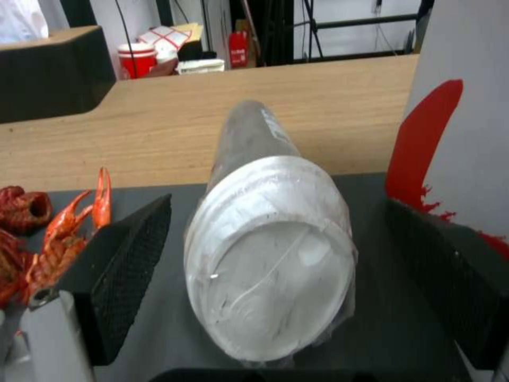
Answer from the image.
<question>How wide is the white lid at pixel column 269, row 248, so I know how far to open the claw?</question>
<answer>approx. 77 millimetres</answer>
